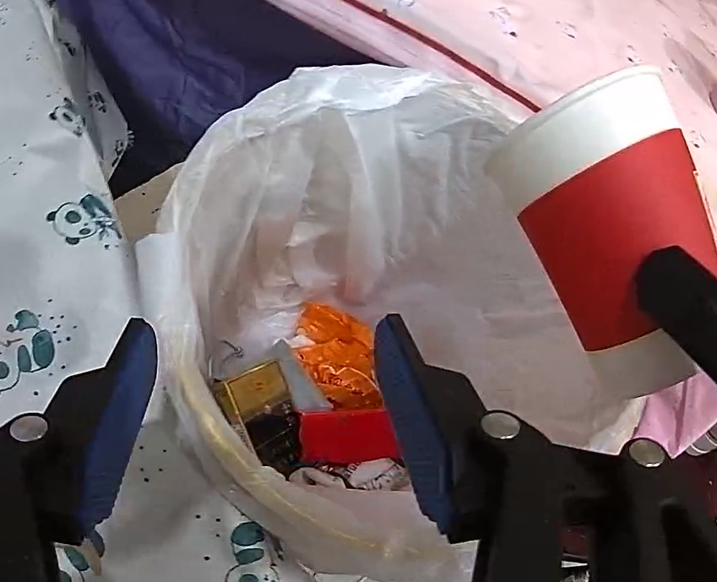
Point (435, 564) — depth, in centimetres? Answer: 16.3 cm
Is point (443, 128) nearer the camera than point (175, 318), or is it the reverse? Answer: Point (175, 318)
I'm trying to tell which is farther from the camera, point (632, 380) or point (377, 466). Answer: Point (377, 466)
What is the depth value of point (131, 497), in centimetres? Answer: 15.4 cm
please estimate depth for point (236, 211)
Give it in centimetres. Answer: 25.8 cm
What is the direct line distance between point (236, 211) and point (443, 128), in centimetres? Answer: 13.4 cm
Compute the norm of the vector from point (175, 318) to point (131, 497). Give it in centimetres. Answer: 6.5 cm
